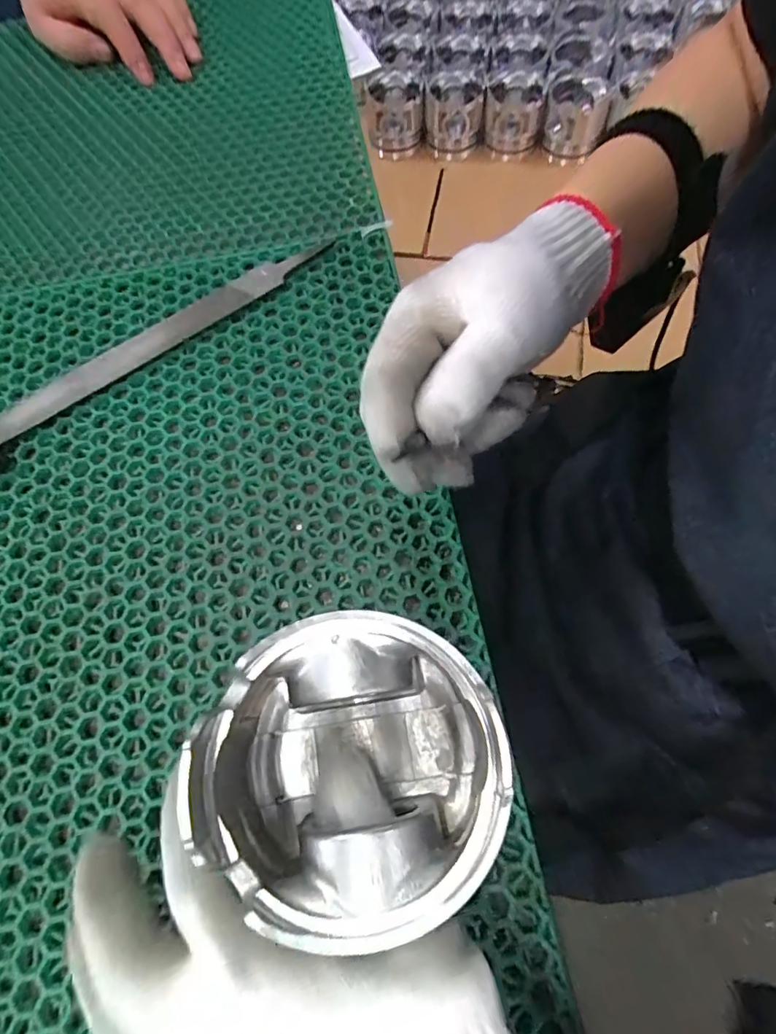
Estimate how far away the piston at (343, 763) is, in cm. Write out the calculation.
Opposite edges: (343, 610), (343, 957)
Real size ~ 11.8 cm
Apparent size = 957 - 610 = 347 px
Focal length ~ 510 px
Depth = focal length * real size / apparent size = 510 * 11.8 / 347 = 17.3 cm
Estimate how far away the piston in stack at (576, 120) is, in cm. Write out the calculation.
Opposite edges: (576, 69), (576, 159)
Real size ~ 14.1 cm
Apparent size = 159 - 69 = 90 px
Depth = focal length * real size / apparent size = 510 * 14.1 / 90 = 79.9 cm
